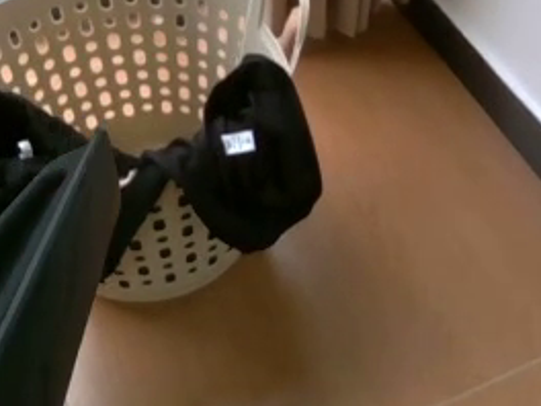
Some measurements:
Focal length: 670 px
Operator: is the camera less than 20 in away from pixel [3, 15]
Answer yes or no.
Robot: No
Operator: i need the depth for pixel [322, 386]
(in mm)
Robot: About 866 mm
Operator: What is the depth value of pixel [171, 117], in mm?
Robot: About 1080 mm
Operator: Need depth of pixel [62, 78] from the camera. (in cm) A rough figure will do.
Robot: About 97 cm
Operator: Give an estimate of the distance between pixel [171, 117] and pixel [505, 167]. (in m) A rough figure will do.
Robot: About 0.56 m
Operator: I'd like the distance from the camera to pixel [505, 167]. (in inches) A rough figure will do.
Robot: About 43 in
